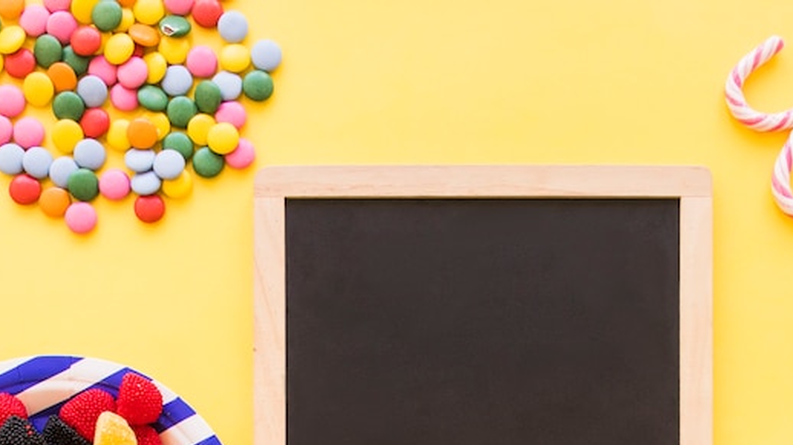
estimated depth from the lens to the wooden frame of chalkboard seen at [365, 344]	67.5 centimeters
